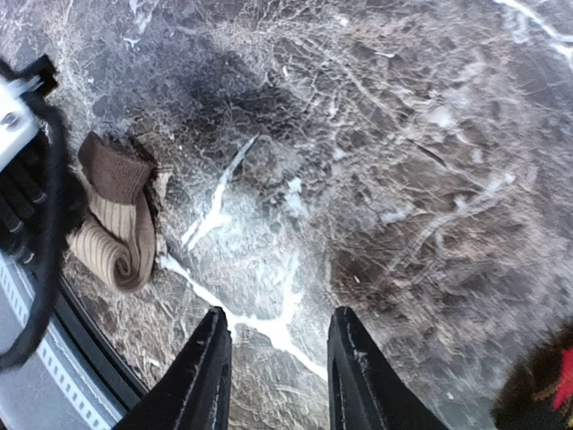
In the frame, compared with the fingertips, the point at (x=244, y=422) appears lower.
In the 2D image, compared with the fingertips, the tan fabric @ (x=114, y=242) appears higher.
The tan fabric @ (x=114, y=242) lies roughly 11.9 cm from the fingertips.
